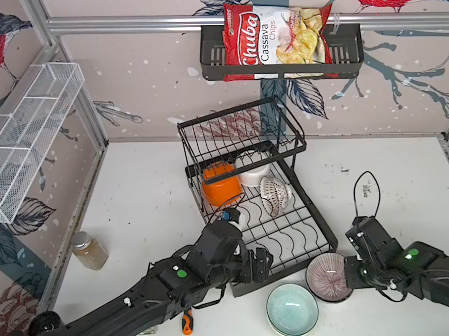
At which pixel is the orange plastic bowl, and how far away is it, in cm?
(221, 184), 99.3 cm
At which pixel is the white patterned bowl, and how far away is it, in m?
(277, 194), 0.952 m
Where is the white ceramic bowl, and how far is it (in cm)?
(255, 176), 104.9 cm
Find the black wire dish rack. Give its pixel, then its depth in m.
(239, 169), 0.825 m
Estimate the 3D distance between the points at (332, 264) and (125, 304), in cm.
53.1
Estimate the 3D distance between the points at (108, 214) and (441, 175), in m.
1.002
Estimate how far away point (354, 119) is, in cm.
123.0
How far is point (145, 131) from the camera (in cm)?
124.2
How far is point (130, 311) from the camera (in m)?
0.502
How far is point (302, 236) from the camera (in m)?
0.971
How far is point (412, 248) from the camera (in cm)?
61.5
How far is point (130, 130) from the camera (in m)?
1.244
